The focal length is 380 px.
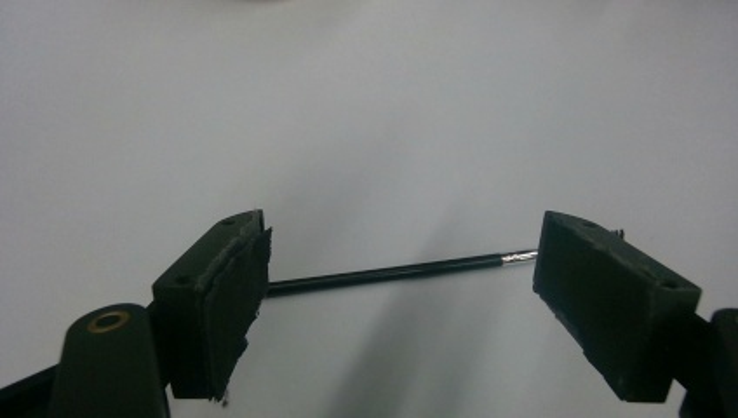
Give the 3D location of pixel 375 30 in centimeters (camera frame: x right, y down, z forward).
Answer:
(0.4, -11.3, 23.8)

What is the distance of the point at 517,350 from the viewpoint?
15.3 centimetres

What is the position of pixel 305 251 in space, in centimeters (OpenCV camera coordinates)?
(-2.9, 1.9, 17.4)

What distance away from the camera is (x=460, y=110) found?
20.9 centimetres

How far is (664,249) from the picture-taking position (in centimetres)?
17.2

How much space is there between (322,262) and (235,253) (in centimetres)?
9.3

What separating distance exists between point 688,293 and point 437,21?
22.2 centimetres

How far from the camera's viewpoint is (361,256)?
0.565 ft

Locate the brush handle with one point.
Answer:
[392,272]

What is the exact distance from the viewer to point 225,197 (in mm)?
187

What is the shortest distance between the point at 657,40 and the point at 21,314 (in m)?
0.37

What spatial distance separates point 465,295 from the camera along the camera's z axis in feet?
0.54

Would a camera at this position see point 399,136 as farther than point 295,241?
Yes

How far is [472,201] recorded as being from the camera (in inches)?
7.25

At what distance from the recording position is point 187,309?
65mm

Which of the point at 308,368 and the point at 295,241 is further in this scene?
the point at 295,241

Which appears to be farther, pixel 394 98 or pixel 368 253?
pixel 394 98

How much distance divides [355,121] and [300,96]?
37 mm
